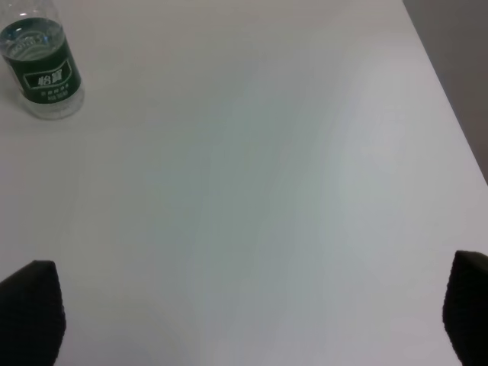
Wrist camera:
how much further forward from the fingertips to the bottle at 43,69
Looking down the gripper's axis, the fingertips are behind the bottle at 43,69 by 0.323 m.
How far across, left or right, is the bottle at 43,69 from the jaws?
The lateral move that lines the hand up with the bottle at 43,69 is 0.181 m left.
